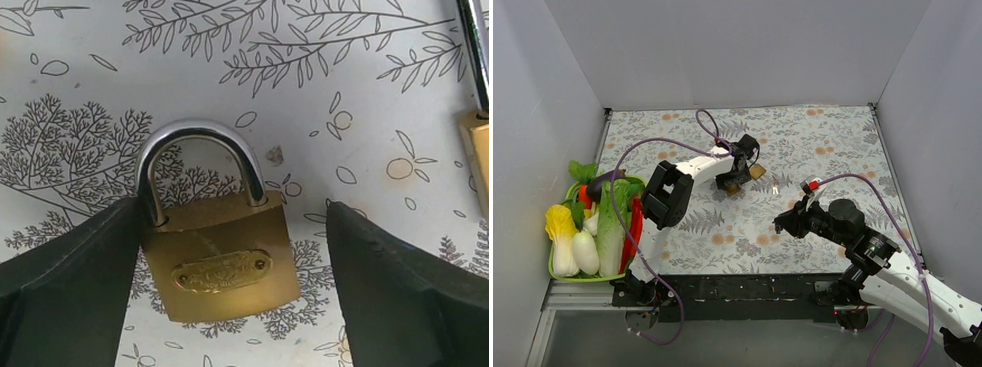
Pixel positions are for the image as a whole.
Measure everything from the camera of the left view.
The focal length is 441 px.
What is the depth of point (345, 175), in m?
0.146
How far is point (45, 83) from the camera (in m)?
0.134
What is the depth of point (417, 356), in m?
0.073
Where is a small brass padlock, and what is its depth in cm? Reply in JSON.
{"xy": [219, 261], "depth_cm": 14.1}
